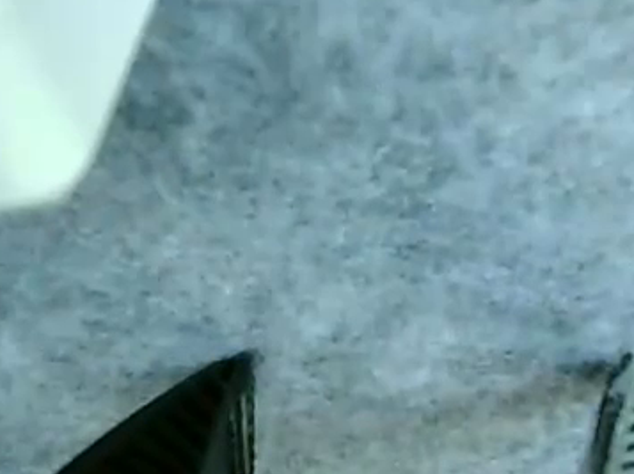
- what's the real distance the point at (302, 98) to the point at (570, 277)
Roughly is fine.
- 0.05 m
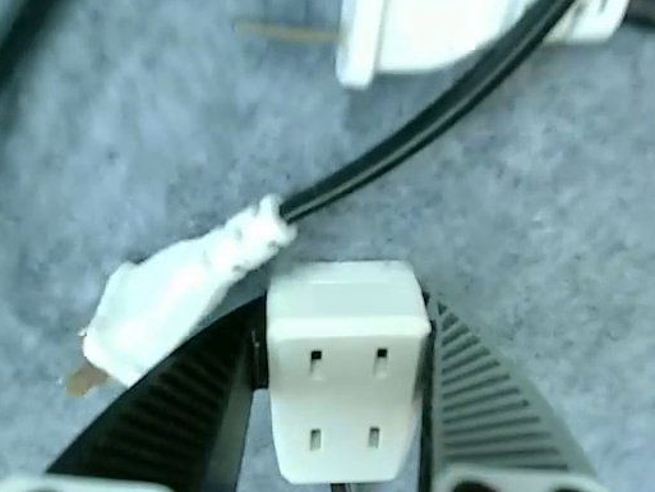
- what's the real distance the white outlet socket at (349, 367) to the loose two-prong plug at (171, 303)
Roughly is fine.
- 0.04 m
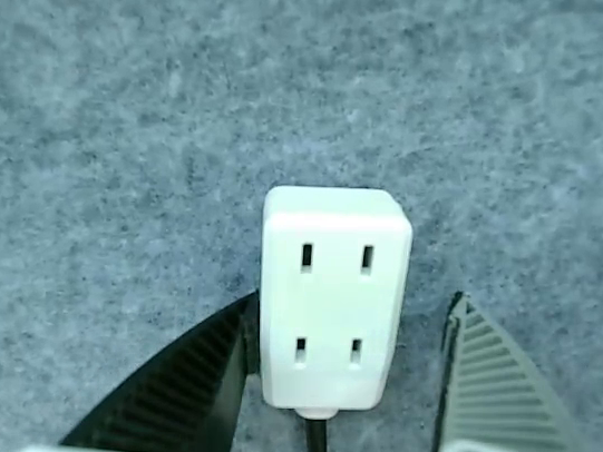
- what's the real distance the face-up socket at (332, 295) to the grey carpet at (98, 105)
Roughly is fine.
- 0.07 m
